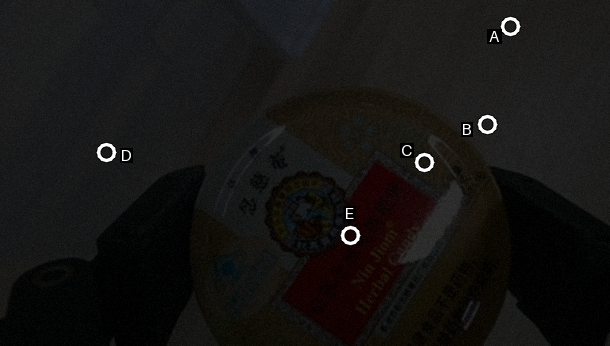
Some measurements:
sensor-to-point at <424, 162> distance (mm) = 78
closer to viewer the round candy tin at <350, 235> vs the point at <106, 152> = round candy tin at <350, 235>
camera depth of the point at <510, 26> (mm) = 212
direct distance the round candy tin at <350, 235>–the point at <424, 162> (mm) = 22
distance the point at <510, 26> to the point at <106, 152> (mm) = 236
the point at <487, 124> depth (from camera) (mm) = 201
